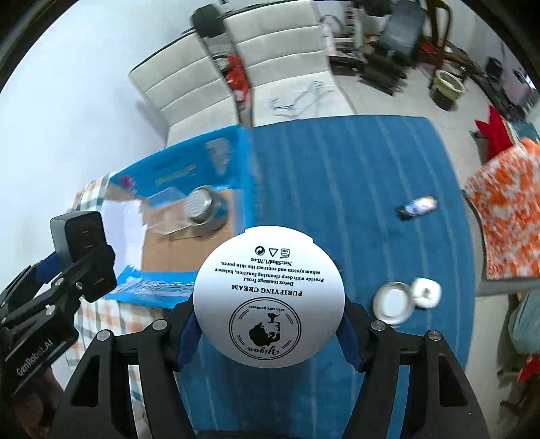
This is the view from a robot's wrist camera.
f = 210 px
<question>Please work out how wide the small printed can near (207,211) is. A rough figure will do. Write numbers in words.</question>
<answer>Seven centimetres</answer>
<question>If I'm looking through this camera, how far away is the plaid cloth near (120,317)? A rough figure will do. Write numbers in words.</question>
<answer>Thirty-eight centimetres</answer>
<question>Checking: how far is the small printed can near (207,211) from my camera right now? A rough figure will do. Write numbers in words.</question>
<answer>Thirty-one centimetres</answer>
